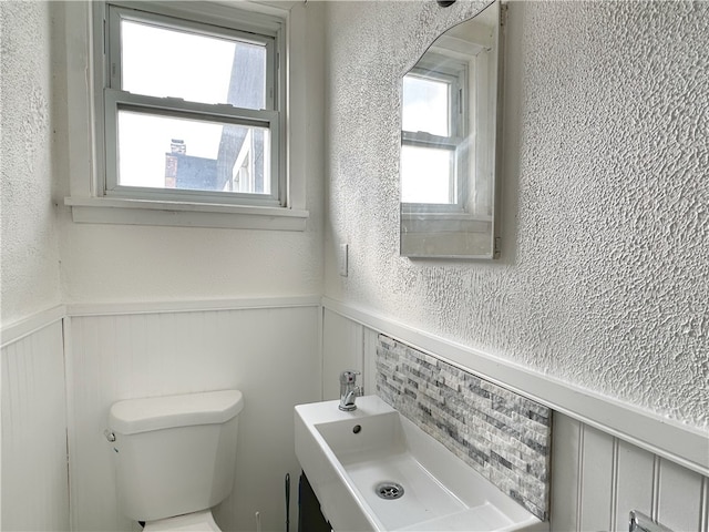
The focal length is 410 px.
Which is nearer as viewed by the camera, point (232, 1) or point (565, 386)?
point (565, 386)

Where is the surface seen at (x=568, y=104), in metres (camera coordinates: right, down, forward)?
(0.34, -0.26, 0.66)

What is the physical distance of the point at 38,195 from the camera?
1222mm

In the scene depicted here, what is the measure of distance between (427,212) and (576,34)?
471mm

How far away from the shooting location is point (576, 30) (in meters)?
0.64

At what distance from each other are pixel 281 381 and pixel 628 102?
4.86 ft

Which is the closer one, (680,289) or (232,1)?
(680,289)

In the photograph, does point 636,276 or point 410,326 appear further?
point 410,326

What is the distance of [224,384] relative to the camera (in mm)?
1588

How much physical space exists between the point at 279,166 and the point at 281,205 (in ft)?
0.54

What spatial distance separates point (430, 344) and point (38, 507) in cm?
120

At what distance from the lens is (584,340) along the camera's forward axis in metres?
0.64

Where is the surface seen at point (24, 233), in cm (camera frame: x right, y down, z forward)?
(-91, -9, 113)

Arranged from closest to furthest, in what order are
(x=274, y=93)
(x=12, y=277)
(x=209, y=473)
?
1. (x=12, y=277)
2. (x=209, y=473)
3. (x=274, y=93)

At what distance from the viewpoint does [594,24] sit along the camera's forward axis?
24.3 inches

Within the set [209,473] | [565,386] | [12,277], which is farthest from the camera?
[209,473]

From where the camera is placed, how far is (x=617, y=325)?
59 centimetres

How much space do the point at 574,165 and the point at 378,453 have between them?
0.88 m

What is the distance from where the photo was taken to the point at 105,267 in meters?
1.44

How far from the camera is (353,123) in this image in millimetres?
1435

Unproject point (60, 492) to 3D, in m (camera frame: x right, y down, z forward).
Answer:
(-0.96, 0.74, 1.34)

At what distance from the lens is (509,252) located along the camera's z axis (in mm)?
777

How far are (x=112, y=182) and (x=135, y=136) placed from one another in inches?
7.7
